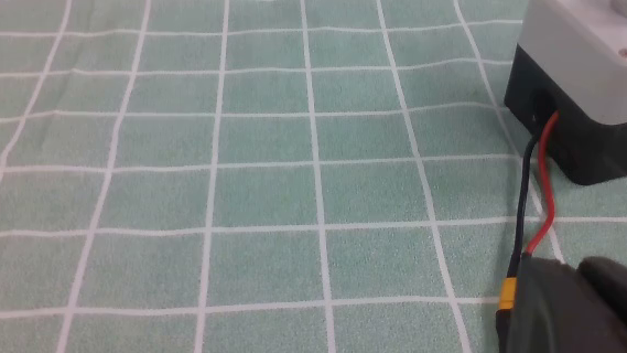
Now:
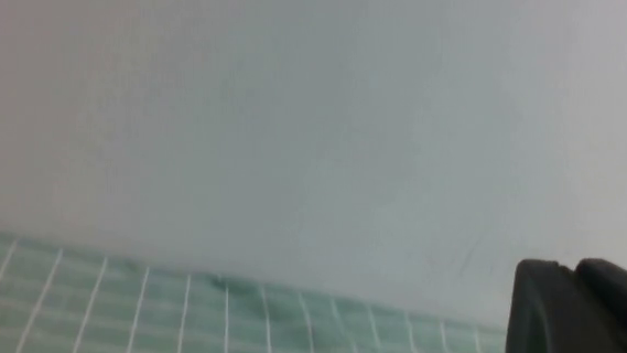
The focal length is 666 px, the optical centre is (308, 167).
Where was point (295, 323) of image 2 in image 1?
out of view
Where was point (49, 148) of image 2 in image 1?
out of view
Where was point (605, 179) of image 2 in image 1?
out of view
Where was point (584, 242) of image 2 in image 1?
out of view
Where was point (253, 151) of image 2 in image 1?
out of view
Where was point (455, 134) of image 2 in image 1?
out of view
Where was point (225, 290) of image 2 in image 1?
out of view
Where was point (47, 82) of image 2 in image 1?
out of view
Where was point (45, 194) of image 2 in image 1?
out of view
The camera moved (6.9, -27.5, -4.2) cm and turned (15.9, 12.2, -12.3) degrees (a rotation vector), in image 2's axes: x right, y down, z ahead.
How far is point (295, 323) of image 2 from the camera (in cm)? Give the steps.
Match in image 1: out of view, so can't triangulate
Depth ≈ 74.6 cm
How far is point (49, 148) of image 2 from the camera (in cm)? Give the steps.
Match in image 1: out of view, so can't triangulate
Depth ≈ 68.6 cm
